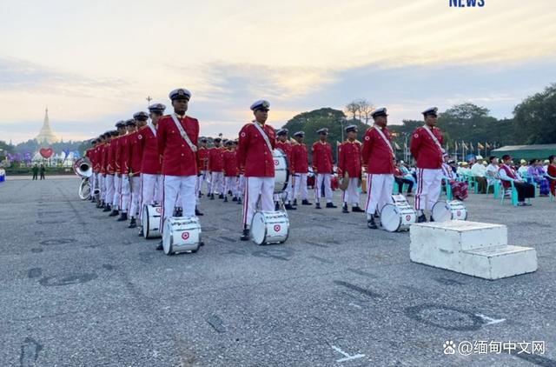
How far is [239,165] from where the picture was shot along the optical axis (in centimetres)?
850

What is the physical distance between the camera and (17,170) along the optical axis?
7075 cm

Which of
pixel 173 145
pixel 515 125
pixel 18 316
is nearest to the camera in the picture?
pixel 18 316

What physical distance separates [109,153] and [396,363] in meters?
11.4

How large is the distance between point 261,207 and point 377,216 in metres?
3.99

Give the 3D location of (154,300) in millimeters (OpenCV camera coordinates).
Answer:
(-1254, 1183, 4473)

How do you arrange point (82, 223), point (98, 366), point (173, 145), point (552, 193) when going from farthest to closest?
point (552, 193)
point (82, 223)
point (173, 145)
point (98, 366)

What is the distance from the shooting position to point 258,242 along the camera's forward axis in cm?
746

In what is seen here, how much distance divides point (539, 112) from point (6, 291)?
265ft

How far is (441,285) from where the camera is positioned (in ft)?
16.0

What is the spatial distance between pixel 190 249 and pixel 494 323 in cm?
440

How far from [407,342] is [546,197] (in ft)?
57.6

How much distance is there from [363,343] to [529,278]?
284 centimetres

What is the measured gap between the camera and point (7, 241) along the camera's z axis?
8.30 meters

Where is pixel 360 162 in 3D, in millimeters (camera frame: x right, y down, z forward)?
(2326, -603, 12516)

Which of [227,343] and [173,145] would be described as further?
[173,145]

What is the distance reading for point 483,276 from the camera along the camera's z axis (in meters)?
5.08

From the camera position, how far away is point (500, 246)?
572cm

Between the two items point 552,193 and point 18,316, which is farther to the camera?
point 552,193

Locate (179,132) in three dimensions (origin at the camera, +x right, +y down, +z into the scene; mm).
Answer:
(-1635, -843, 7324)

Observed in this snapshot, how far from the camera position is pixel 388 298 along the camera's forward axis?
439cm

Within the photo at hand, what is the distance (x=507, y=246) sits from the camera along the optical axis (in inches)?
226

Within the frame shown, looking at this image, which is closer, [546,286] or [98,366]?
[98,366]
